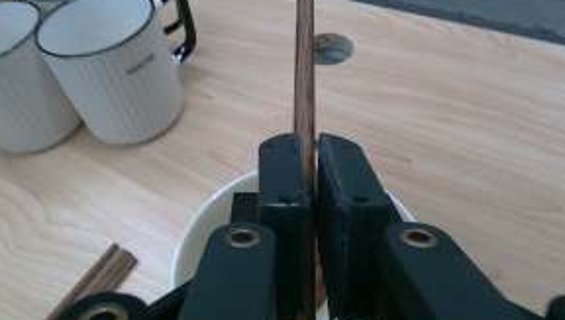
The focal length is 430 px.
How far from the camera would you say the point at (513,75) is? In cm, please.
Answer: 36.1
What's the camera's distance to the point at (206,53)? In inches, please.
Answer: 16.3
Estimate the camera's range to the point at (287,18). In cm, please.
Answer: 44.2
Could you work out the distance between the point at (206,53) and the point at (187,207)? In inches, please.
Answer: 7.0
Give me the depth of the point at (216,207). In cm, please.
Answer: 22.5
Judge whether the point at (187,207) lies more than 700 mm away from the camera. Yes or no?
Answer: no
